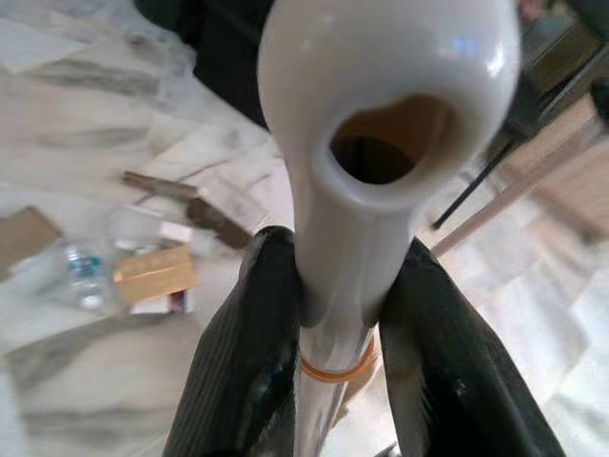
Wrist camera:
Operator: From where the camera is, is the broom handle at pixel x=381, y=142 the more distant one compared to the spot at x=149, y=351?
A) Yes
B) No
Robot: B)
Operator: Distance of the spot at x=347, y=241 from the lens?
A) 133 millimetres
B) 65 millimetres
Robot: B)
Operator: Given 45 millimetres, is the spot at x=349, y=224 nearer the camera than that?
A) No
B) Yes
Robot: A)
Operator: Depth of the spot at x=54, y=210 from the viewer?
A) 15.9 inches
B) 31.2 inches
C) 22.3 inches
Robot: B)
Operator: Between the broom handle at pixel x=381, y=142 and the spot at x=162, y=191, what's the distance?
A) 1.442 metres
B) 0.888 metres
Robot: B)
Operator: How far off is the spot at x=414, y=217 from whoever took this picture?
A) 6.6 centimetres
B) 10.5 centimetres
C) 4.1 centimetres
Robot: A)
